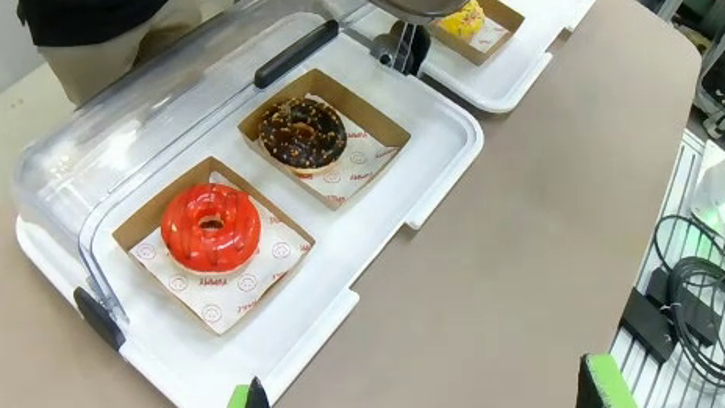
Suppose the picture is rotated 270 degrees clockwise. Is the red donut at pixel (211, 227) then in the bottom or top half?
bottom

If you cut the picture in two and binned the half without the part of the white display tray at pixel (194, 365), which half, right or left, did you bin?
right

